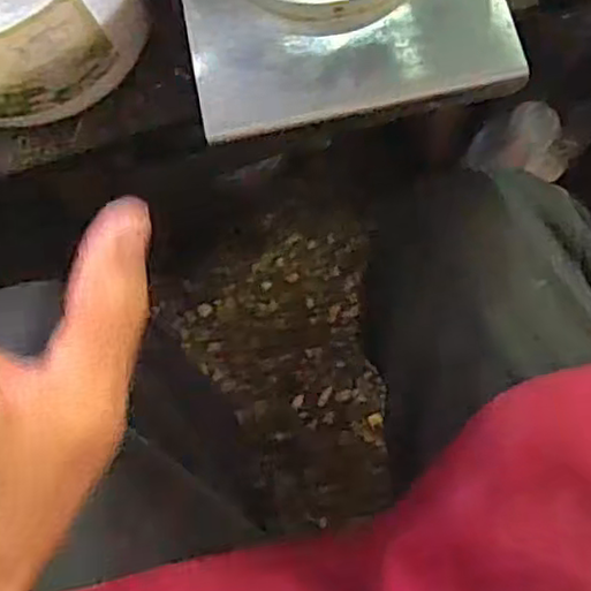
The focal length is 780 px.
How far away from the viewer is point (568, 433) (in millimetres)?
431

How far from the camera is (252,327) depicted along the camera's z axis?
943 millimetres

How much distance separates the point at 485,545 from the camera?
421mm

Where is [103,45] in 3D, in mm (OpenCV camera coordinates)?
(-123, -162, 491)

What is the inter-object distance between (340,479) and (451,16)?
1.976 ft

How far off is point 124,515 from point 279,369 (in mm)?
497

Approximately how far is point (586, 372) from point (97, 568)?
286 mm

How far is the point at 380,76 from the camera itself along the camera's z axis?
0.406 m

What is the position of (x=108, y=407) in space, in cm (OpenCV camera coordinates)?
(-5.6, 3.3, 24.9)

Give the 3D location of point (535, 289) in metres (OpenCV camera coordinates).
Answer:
(0.144, -0.005, 0.459)

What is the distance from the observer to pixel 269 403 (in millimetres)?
906

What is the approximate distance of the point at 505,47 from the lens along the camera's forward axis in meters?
0.401

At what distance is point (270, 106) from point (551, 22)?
14.44 inches

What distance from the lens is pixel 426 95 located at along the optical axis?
0.403 metres

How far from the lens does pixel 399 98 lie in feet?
1.326

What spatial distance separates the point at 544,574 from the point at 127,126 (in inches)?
15.49

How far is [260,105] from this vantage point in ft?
1.353

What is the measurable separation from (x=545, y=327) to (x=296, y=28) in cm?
22.6
